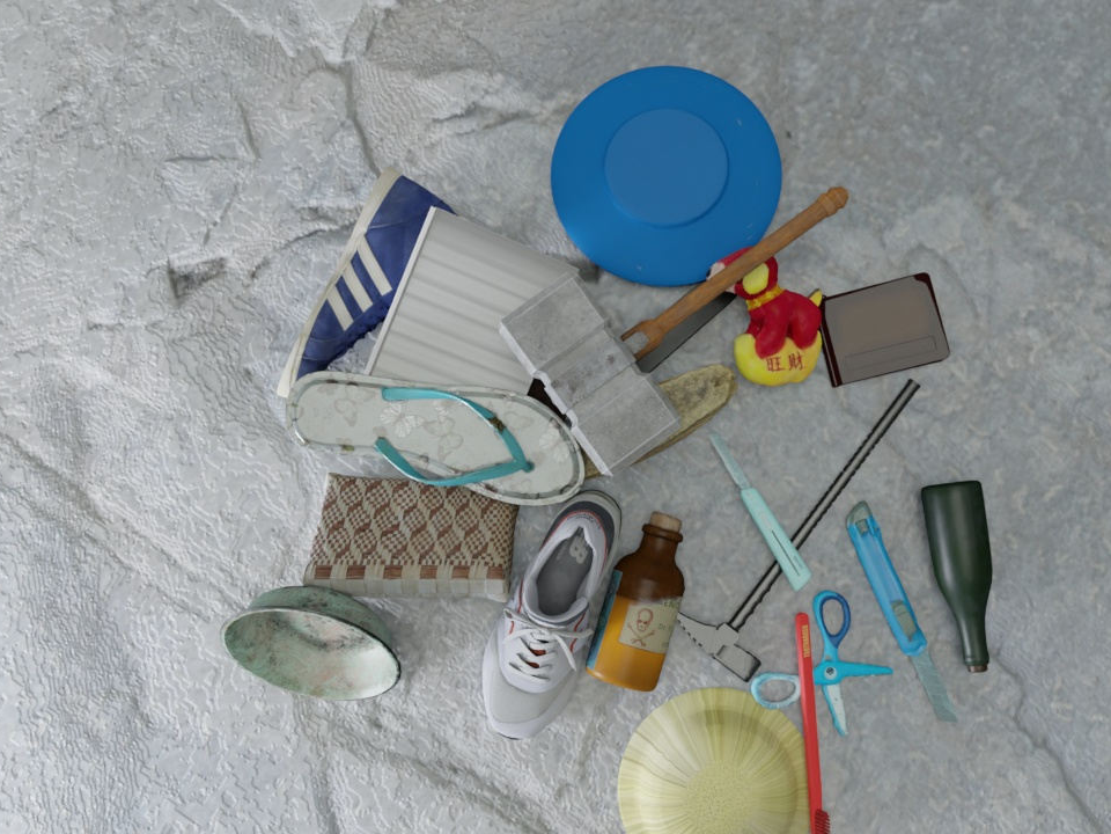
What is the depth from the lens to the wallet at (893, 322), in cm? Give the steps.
Edge pixels: (822, 344), (939, 314)
True size parallel to the image plane ≈ 11.6 cm
Apparent size = √((939 − 822)² + (344 − 314)²) = 121 px
Focal length ≈ 1060 px
Distance = focal length × true size / apparent size = 1060 × 11.6 / 121 = 101.6 cm
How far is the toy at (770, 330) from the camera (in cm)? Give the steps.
Edge pixels: (768, 258), (768, 386)
True size parallel to the image plane ≈ 12.0 cm
Apparent size = 386 − 258 = 128 px
Distance = focal length × true size / apparent size = 1060 × 12.0 / 128 = 99.4 cm
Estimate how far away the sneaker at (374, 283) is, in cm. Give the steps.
Edge pixels: (416, 183), (282, 398)
True size parallel to the image plane ≈ 23.6 cm
Apparent size = √((416 − 282)² + (398 − 183)²) = 253 px
Distance = focal length × true size / apparent size = 1060 × 23.6 / 253 = 98.9 cm
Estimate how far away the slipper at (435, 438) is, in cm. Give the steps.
Edge pixels: (288, 399), (584, 467)
True size parallel to the image plane ≈ 26.6 cm
Apparent size = √((584 − 288)² + (467 − 399)²) = 304 px
Distance = focal length × true size / apparent size = 1060 × 26.6 / 304 = 92.8 cm
